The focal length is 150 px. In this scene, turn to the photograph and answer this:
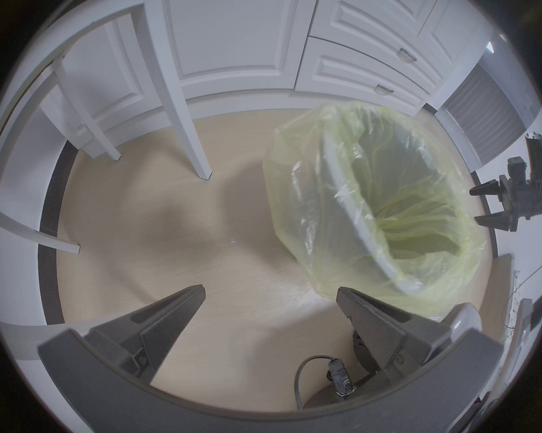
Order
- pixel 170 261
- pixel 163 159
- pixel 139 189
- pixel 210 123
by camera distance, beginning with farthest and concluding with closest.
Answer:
pixel 210 123, pixel 163 159, pixel 139 189, pixel 170 261

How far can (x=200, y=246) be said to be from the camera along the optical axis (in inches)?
11.43

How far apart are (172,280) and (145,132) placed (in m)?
0.494

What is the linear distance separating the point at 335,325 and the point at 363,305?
301mm

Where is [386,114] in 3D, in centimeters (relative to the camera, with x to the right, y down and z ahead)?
(16.7, -14.8, 14.9)

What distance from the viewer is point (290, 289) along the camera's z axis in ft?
0.935

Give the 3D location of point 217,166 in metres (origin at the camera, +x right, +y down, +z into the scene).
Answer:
(-0.138, -0.131, 0.355)

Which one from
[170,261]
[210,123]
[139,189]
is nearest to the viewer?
[170,261]

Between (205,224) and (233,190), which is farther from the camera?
(233,190)

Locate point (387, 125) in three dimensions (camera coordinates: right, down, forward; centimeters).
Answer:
(16.9, -13.2, 15.4)

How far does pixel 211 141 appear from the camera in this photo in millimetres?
381

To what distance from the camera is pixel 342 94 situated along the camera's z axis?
1.361ft

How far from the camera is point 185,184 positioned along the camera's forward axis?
0.330 metres

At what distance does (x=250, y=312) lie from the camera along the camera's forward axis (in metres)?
0.262

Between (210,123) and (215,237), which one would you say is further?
(210,123)

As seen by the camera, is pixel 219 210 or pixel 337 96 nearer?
pixel 219 210

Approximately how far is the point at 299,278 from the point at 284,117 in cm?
50.3

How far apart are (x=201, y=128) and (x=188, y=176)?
19.0 cm

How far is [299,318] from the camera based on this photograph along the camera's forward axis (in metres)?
0.267

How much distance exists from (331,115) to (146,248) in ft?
1.353

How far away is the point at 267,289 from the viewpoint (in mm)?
279

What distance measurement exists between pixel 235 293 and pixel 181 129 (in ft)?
1.036

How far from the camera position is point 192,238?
294mm
